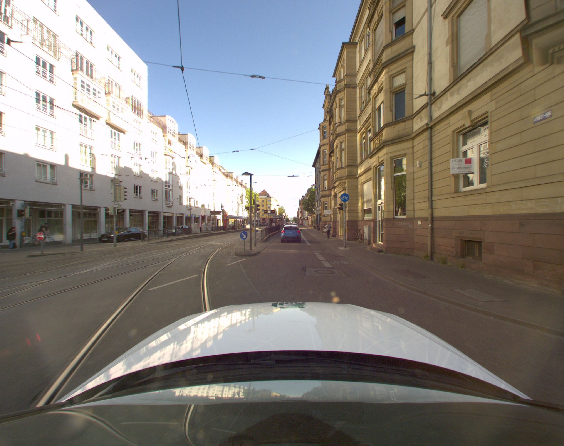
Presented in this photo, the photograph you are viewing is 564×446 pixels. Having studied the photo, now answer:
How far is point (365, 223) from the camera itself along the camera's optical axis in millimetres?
15267

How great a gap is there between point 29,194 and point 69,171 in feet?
12.5

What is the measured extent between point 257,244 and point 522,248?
12.0m

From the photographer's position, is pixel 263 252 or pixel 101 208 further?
pixel 101 208

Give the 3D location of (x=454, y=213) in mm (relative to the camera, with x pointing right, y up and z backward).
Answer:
(5920, 275, -7401)

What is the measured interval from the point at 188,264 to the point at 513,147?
32.5 feet

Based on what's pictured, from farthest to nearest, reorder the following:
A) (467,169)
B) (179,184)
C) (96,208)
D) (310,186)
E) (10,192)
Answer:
(310,186) → (179,184) → (96,208) → (10,192) → (467,169)

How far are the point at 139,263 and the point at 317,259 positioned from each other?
6.39m

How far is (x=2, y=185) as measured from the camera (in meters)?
14.5

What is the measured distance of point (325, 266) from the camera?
7.06 metres

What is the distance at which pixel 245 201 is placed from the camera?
7488 cm

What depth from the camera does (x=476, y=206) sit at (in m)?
6.61

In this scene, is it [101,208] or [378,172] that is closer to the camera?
[378,172]

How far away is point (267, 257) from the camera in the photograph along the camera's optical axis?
842 cm

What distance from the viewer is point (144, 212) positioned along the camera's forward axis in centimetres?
2843

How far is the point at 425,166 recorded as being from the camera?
8.93m

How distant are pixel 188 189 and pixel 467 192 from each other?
41390 millimetres

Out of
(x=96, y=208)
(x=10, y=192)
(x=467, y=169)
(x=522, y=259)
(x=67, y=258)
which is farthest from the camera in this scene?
(x=96, y=208)

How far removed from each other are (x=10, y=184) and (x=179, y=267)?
1854 cm

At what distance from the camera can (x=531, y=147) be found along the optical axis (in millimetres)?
5083

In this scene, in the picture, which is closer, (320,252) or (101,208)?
(320,252)

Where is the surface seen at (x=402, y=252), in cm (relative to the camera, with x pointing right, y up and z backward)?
(526, -136, -952)

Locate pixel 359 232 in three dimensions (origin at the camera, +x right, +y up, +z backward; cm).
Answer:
(626, -87, -1799)
